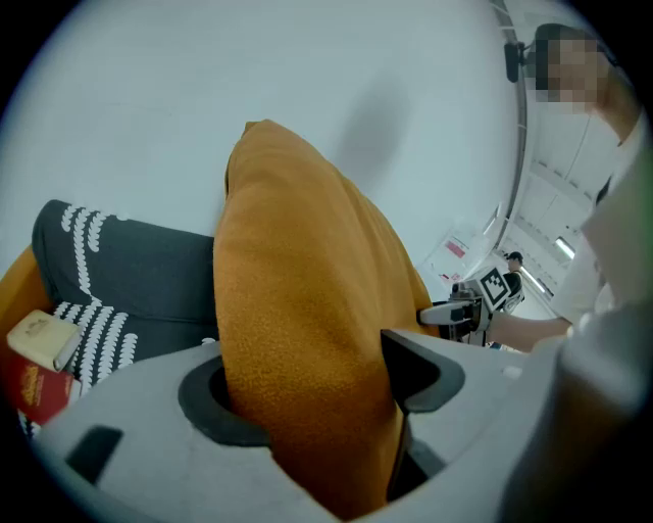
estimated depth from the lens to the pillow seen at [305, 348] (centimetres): 6.8
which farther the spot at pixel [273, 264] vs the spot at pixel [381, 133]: spot at pixel [381, 133]
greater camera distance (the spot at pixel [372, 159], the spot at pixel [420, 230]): spot at pixel [420, 230]
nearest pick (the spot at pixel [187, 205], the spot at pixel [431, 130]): spot at pixel [187, 205]
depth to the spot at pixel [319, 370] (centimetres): 6.5
